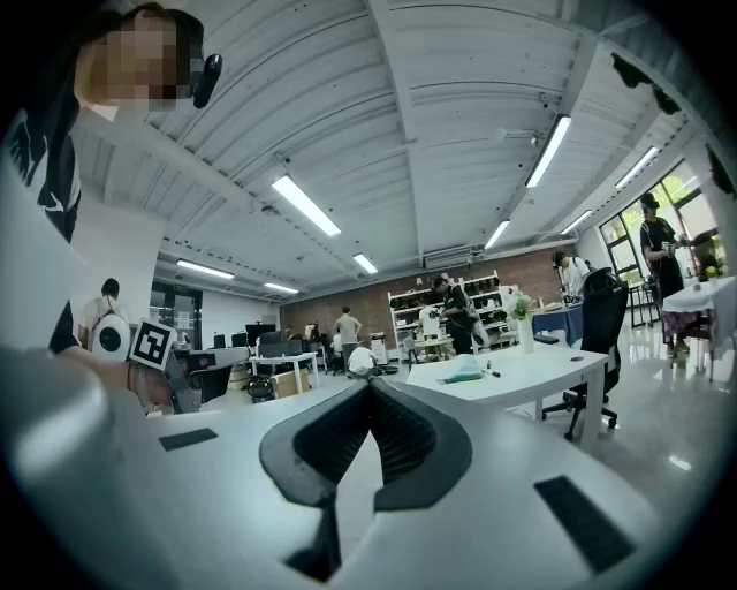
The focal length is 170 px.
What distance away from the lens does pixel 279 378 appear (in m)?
2.358

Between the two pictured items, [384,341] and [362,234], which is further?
[384,341]

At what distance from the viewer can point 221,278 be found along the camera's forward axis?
12.842ft

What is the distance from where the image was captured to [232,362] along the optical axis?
0.233 metres

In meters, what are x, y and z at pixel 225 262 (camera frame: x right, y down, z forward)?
(-3.297, -0.764, 3.315)

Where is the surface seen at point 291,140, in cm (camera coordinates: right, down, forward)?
(-77.6, -157.2, 133.2)

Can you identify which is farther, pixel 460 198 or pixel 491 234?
pixel 491 234

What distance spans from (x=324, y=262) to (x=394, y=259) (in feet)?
6.410

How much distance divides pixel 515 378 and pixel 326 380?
4.055 metres

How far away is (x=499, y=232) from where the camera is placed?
3.008 meters

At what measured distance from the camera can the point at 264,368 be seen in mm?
3372

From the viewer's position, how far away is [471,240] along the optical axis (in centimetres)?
414.5

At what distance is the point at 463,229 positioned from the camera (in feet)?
11.862

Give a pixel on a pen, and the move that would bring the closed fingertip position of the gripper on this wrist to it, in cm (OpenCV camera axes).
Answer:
(494, 373), offset (51.5, 26.4, 47.4)

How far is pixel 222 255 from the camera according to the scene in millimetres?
3041

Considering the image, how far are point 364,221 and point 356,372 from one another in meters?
2.873

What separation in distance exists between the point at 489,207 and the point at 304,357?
450.1 centimetres

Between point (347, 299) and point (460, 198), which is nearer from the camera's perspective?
point (460, 198)

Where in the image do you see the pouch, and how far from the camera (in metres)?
(465, 369), 0.665 metres
